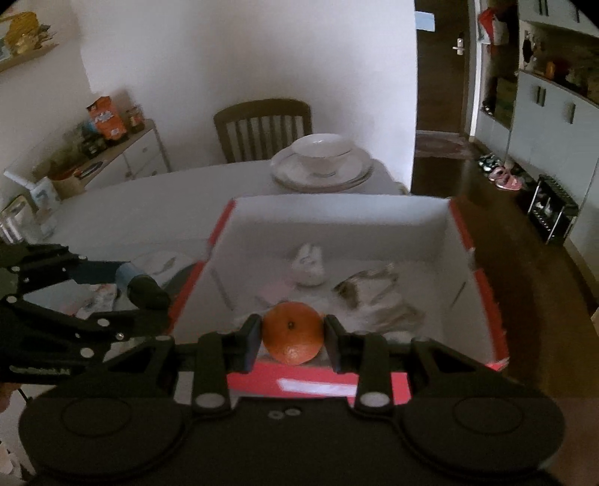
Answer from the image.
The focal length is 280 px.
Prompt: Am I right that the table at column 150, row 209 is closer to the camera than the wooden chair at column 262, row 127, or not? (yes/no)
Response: Yes

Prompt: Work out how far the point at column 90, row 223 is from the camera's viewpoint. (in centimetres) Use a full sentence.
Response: Seen from the camera, the point at column 90, row 223 lies at a depth of 60.3 centimetres.

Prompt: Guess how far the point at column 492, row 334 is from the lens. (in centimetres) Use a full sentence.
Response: The photo places the point at column 492, row 334 at a depth of 17.3 centimetres.

